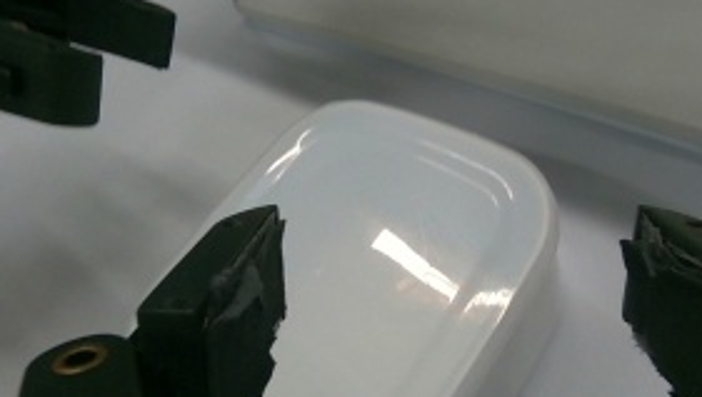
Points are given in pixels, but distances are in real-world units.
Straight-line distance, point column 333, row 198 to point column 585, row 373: 104 millimetres.
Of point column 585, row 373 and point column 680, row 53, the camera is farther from point column 680, row 53.
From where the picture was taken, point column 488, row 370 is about 134 millimetres away.
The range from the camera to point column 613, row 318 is 182 millimetres.
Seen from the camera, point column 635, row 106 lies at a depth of 206 millimetres.
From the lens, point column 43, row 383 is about 64 millimetres away.
